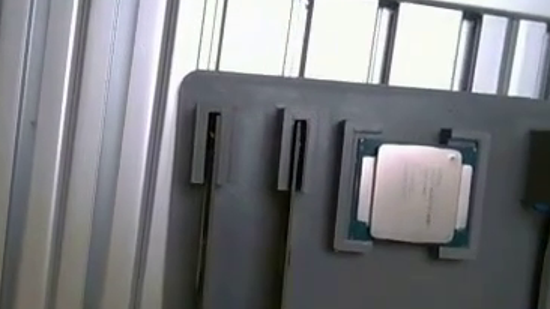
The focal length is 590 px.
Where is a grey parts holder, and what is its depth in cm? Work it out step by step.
Pixel: (263, 288)
Edge pixels: (167, 278), (529, 308)
Size in pixels = √((529 − 167)² + (308 − 278)²) = 363 px
Real size ≈ 17.0 cm
Depth = focal length × real size ÷ size in pixels = 590 × 17.0 ÷ 363 = 27.6 cm
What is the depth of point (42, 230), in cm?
27.6
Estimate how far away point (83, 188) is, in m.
0.28
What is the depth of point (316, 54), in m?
0.27
